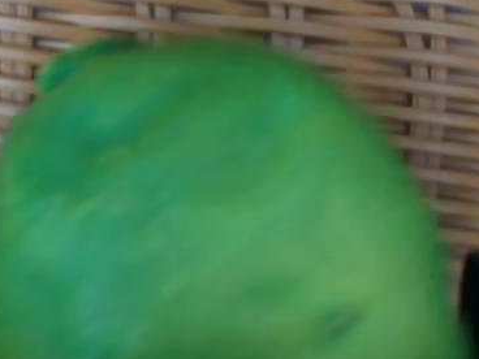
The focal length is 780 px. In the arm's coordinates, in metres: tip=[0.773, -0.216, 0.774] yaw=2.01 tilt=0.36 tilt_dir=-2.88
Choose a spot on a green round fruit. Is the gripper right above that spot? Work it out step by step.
Green round fruit: at (215, 225)
Going straight down, the gripper lands at: (166, 301)
Gap right in the picture ≈ 0.003 m
Gap up in the picture ≈ 0.016 m
Picture right, in the arm's axes = (cos(yaw), sin(yaw)) = (cos(2.01), sin(2.01)) = (-0.425, 0.905)
Picture up, in the arm's axes = (-sin(yaw), cos(yaw)) = (-0.905, -0.425)
Move = gap right · picture right + gap up · picture up = 0.003 · (-0.425, 0.905) + 0.016 · (-0.905, -0.425) = (-0.016, -0.004) m
Goal = tip + move = (0.773, -0.216) + (-0.016, -0.004) = (0.757, -0.220) m
Length of the move = √((-0.016)² + (-0.004)²) = 0.016 m
Lined up (within 0.02 m)? 0.016 < 0.02, so yes
